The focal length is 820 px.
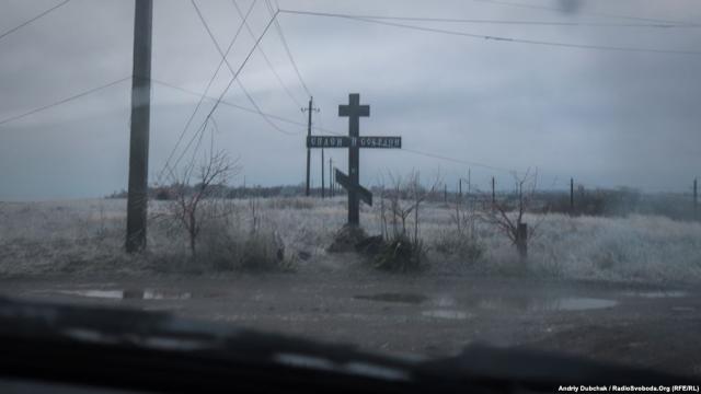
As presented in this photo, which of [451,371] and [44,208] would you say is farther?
[44,208]

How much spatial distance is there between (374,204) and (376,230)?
820mm

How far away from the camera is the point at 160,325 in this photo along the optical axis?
134 inches

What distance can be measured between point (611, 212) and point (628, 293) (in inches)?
1065

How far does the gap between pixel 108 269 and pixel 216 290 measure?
3.23 m

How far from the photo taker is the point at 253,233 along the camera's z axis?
16.2 m

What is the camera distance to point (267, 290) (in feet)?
43.5

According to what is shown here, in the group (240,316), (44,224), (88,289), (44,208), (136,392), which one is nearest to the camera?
(136,392)

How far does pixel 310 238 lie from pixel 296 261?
2.74 meters

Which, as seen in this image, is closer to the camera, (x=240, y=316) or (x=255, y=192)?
(x=240, y=316)

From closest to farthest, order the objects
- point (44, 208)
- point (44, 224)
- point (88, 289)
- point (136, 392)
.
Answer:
point (136, 392), point (88, 289), point (44, 224), point (44, 208)

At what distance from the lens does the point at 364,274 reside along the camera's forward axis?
15547 millimetres

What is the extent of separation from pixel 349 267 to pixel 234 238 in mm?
2330

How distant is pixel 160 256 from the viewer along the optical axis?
16.0 m

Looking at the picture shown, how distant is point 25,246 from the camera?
17172 mm

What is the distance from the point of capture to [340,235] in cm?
1783

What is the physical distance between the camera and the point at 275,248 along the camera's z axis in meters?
15.9

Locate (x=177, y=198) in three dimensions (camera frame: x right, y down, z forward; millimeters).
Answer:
(-3609, 34, 17141)

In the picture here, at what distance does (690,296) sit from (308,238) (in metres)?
8.59

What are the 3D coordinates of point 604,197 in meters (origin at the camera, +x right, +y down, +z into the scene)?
(13.68, 0.03, 44.22)

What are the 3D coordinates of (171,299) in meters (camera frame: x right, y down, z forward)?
(-2.67, 1.53, 12.23)

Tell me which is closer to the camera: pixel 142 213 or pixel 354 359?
pixel 354 359

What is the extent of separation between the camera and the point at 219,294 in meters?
12.7
